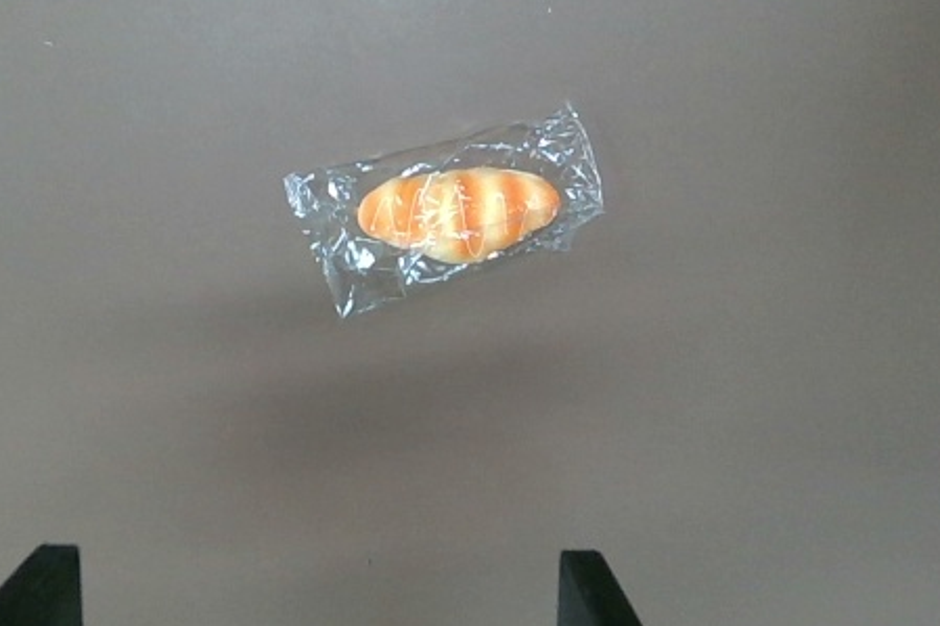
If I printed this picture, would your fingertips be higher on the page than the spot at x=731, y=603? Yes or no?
Yes.
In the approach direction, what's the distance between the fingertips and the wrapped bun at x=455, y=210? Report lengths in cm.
Approximately 38.7 centimeters.
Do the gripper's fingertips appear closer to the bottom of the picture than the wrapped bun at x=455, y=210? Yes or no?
Yes.
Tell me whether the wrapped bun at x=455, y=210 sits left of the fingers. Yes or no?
No.
